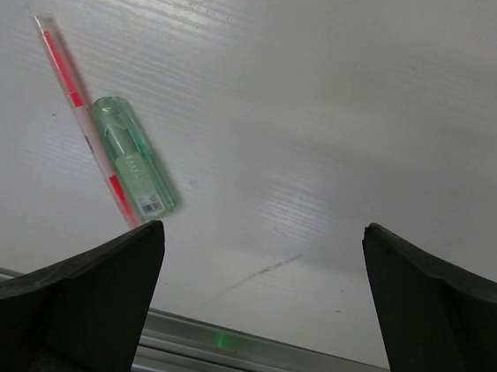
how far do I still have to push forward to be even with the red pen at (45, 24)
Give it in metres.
About 0.120 m along the axis.
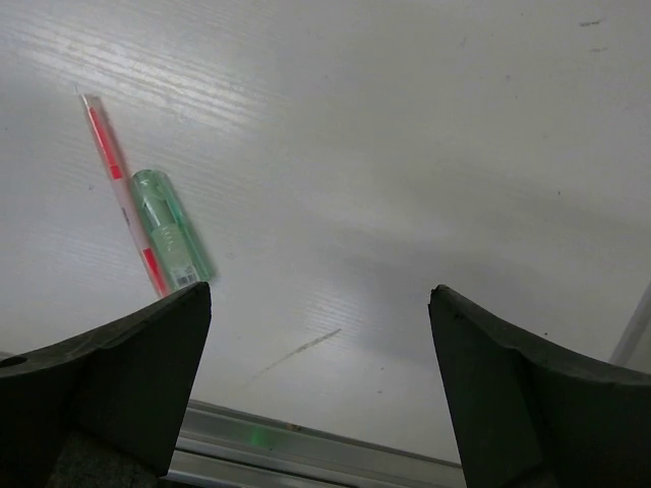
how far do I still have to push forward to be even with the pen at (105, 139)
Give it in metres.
About 0.128 m along the axis.
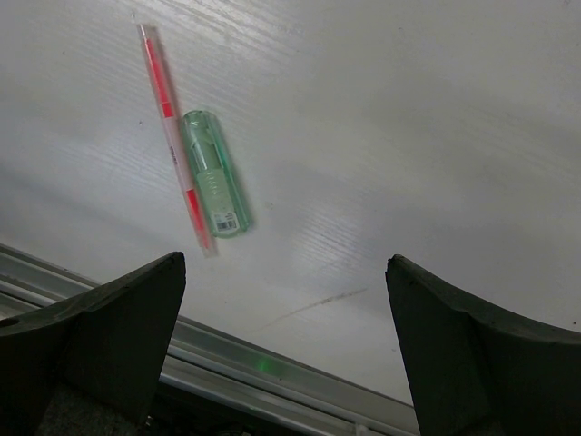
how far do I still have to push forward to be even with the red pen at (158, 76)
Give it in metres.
About 0.122 m along the axis.
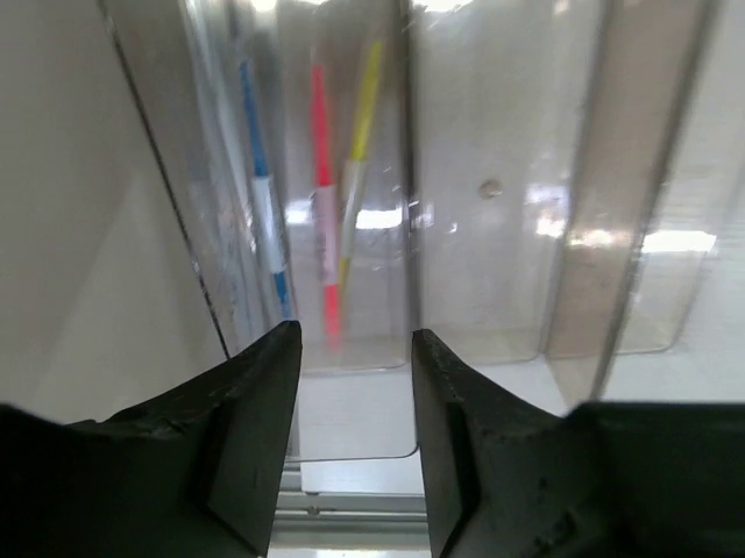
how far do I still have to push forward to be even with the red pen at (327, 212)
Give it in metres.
About 0.079 m along the axis.
